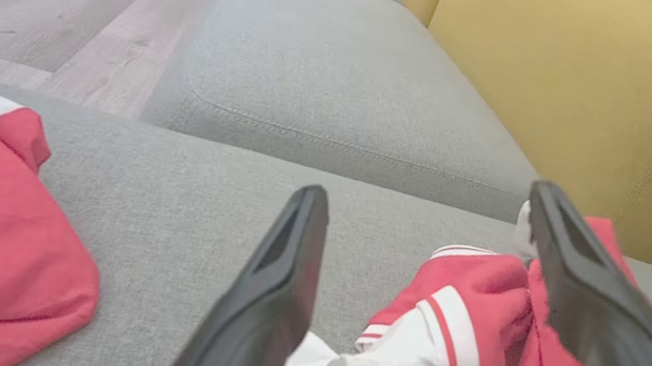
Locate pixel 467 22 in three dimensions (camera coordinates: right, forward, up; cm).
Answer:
(37.4, 131.6, 43.0)

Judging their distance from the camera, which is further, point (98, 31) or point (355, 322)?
point (98, 31)

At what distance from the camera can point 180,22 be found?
68.81 inches

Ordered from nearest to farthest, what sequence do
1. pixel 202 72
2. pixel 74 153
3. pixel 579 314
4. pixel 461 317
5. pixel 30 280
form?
1. pixel 579 314
2. pixel 461 317
3. pixel 30 280
4. pixel 74 153
5. pixel 202 72

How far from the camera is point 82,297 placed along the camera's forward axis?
26.1cm

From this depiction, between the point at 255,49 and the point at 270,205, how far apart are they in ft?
1.28

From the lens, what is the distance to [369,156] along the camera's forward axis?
2.095 ft

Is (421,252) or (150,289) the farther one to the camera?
(421,252)

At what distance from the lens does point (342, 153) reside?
0.63 m

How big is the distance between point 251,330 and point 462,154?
2.135 feet

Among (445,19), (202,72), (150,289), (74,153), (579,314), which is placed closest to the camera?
(579,314)

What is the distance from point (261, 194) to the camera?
0.40m

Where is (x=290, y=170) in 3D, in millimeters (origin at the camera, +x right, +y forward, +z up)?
(-29, 464, 11)

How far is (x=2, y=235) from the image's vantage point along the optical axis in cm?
25.7

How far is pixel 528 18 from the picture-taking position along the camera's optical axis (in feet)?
3.33

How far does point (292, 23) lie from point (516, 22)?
1.696 feet

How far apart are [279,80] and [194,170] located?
0.945 feet

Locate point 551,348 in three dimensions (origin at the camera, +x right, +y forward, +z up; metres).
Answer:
(0.102, 0.224, -0.076)

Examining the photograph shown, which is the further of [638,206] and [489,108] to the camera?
[489,108]

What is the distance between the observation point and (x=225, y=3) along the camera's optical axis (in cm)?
92.9

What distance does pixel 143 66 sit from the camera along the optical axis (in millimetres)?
1385

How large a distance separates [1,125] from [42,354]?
12.3 centimetres

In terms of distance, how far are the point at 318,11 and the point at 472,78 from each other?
0.42 metres
